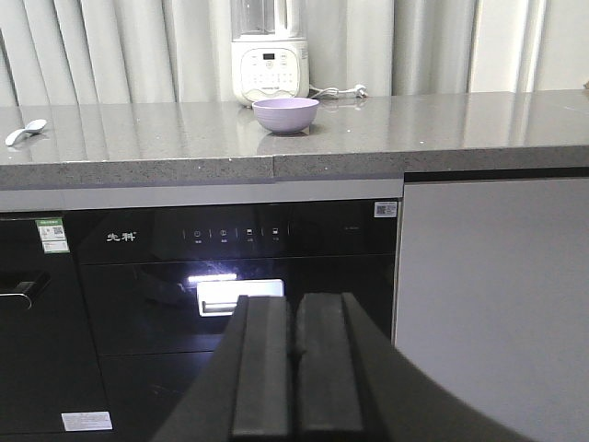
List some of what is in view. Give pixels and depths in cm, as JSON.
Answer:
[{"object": "bowl", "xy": [285, 114], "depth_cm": 86.1}, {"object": "spoon", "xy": [25, 132], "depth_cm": 93.9}]

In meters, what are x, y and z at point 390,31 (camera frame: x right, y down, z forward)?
(0.275, -0.497, 1.307)

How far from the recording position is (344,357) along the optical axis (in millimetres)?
87

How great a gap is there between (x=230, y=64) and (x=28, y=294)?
80.9 cm

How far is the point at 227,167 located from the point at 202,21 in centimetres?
72.1

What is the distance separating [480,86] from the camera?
1.374 m

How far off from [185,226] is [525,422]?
2.829ft

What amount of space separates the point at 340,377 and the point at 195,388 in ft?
0.084

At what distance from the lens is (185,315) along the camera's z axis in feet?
2.934

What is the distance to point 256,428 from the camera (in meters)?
0.069

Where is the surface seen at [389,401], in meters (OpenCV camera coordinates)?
(0.015, 0.031, 0.071)

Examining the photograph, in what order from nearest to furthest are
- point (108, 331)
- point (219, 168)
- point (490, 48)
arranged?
point (219, 168) → point (108, 331) → point (490, 48)

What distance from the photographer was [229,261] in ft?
2.800

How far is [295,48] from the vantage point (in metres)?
1.150

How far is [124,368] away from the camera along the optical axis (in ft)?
3.066

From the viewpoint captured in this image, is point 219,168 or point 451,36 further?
point 451,36

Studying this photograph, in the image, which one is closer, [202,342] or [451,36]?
[202,342]

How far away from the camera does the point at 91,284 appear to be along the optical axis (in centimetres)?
86.2
